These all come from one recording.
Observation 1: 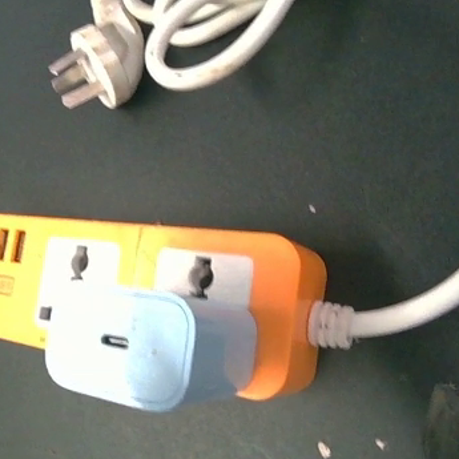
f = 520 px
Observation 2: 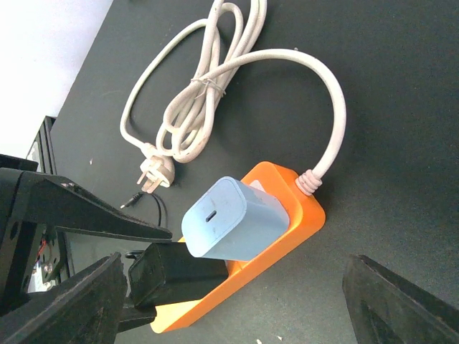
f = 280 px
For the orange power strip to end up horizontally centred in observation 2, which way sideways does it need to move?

left

